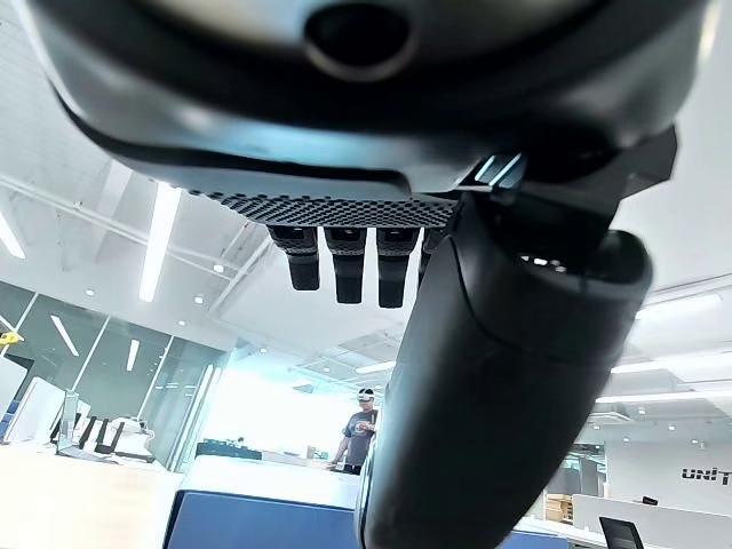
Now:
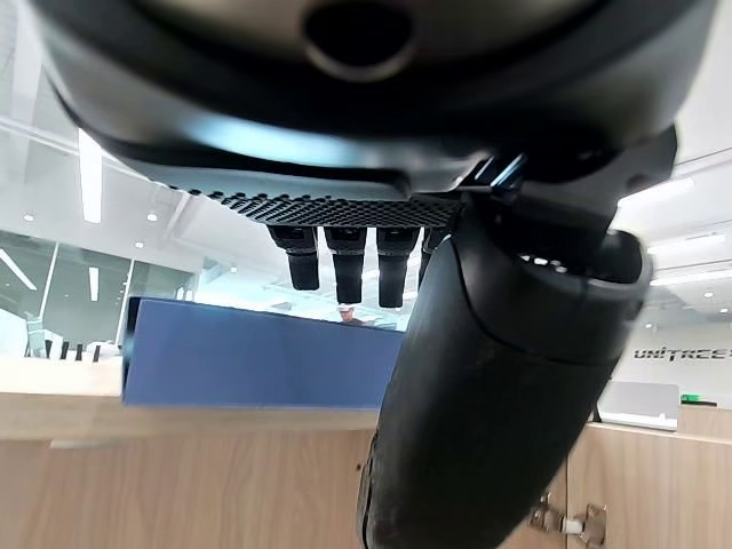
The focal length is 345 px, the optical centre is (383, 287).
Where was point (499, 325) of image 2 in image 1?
on the gripper
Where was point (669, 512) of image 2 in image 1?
out of view
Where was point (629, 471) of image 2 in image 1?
out of view
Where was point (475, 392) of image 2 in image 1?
on the gripper
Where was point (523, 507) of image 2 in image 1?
on the gripper
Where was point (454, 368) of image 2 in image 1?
on the gripper
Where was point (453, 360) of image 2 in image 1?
on the gripper
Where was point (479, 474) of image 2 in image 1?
on the gripper
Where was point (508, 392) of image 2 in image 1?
on the gripper
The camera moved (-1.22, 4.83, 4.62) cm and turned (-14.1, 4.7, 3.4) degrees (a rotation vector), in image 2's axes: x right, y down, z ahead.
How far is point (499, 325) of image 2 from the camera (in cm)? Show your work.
Same point in image 1: it moves with the camera, so can't triangulate
Estimated depth ≈ 6.1 cm
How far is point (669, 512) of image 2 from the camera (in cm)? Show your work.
Same point in image 1: out of view, so can't triangulate
Estimated depth ≈ 33.7 cm
